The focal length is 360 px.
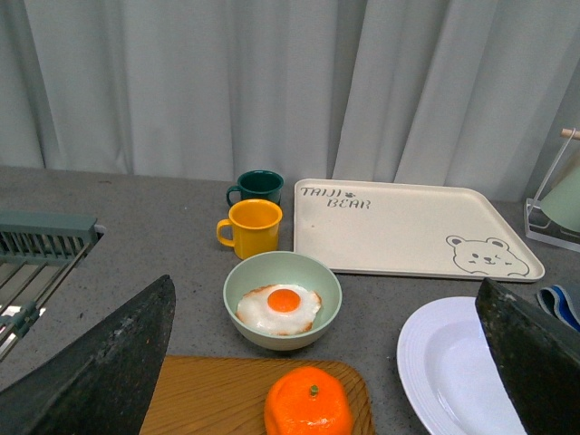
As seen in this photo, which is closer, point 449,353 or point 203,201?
point 449,353

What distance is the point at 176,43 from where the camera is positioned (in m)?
0.603

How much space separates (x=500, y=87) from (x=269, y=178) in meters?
0.429

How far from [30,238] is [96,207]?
11.2cm

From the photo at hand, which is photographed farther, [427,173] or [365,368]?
[427,173]

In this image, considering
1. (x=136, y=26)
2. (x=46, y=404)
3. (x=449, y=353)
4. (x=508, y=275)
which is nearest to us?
(x=46, y=404)

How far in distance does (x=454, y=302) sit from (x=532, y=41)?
448 mm

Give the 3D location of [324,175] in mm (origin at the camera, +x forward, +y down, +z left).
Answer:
(735, -96, -72)

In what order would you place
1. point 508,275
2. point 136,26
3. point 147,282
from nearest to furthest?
point 147,282
point 508,275
point 136,26

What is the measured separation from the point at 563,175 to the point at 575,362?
2.244ft

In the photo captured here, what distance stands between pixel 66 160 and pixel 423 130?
2.327 feet

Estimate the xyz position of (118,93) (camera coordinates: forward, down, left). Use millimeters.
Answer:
(671, -241, 320)

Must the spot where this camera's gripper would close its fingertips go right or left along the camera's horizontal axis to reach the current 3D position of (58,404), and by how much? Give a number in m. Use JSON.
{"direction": "left", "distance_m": 0.048}

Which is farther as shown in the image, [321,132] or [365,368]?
[321,132]

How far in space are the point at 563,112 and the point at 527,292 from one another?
35.5cm

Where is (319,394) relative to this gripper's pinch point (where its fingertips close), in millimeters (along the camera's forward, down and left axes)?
(194, 122, -14)

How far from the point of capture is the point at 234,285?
0.434m

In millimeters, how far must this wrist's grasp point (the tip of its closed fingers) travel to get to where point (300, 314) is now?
338

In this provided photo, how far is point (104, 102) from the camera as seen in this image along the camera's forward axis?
0.675m

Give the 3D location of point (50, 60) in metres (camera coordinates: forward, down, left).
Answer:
(0.618, -0.281, 0.412)

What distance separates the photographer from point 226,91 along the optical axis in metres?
0.647

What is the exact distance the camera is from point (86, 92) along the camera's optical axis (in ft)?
2.151

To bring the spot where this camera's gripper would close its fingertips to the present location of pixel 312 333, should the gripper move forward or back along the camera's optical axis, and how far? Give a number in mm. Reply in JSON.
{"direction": "forward", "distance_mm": 263}

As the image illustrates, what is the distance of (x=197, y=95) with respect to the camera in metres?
0.651

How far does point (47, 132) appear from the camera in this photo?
0.723 metres

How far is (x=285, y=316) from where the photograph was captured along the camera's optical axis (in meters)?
0.421

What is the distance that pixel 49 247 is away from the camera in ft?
1.992
